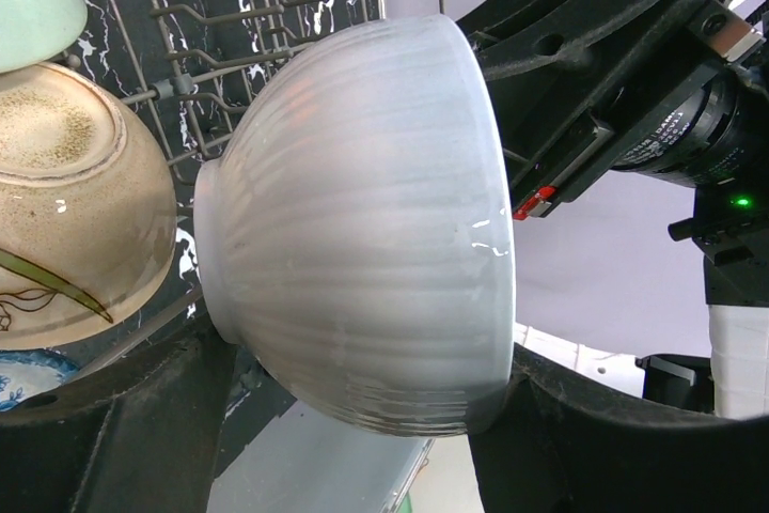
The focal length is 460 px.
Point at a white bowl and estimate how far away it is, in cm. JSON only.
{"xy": [355, 248], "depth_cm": 8.3}
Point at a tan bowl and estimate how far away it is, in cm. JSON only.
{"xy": [44, 207], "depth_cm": 14.5}
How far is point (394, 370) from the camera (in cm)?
8.7
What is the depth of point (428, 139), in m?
0.082
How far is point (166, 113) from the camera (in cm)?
34.2
